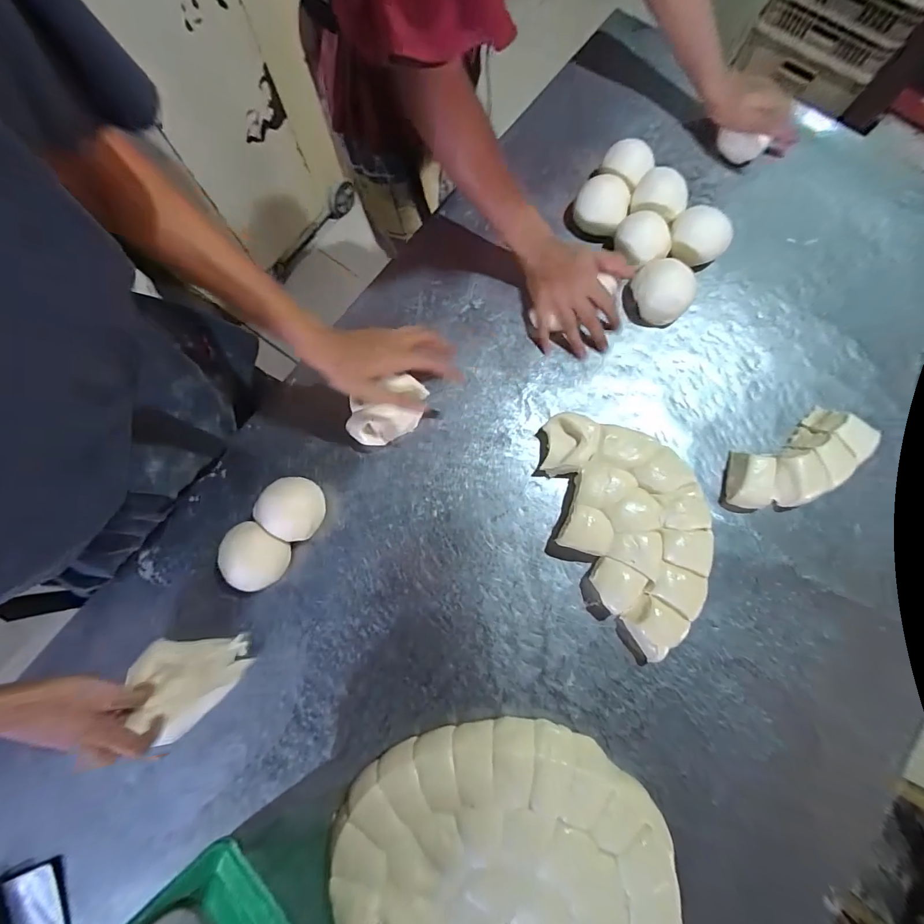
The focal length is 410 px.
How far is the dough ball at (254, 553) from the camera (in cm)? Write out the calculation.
Edge pixels: (221, 541), (280, 579)
Actual size ≈ 8.8 cm
Apparent size = √((280 - 221)² + (579 - 541)²) = 70 px
Depth = focal length · actual size / apparent size = 410 · 8.8 / 70 = 51.5 cm
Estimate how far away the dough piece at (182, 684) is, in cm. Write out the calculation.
Edge pixels: (141, 733), (242, 633)
Actual size ≈ 16.2 cm
Apparent size = √((242 - 141)² + (733 - 633)²) = 142 px
Depth = focal length · actual size / apparent size = 410 · 16.2 / 142 = 46.8 cm
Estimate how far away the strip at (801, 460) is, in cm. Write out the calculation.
Edge pixels: (721, 502), (871, 425)
Actual size ≈ 21.5 cm
Apparent size = √((871 - 721)² + (502 - 425)²) = 169 px
Depth = focal length · actual size / apparent size = 410 · 21.5 / 169 = 52.2 cm
